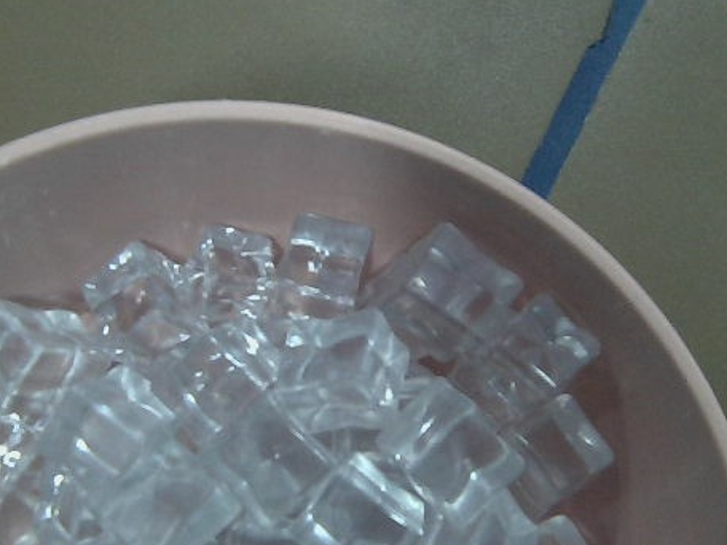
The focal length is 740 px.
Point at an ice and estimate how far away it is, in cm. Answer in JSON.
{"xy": [563, 450], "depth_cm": 18.0}
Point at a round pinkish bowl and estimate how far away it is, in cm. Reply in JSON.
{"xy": [24, 219], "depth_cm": 15.2}
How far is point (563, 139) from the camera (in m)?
0.23
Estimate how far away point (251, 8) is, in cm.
23.1
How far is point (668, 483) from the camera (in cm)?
16.0
